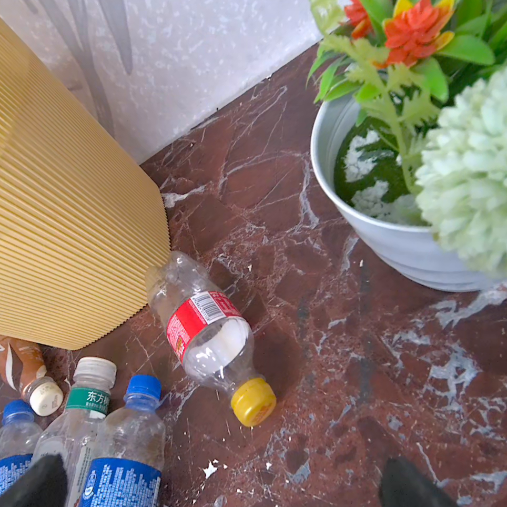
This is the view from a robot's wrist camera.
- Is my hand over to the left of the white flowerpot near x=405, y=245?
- yes
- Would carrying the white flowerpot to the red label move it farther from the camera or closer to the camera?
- farther
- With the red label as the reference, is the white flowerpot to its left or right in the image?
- right
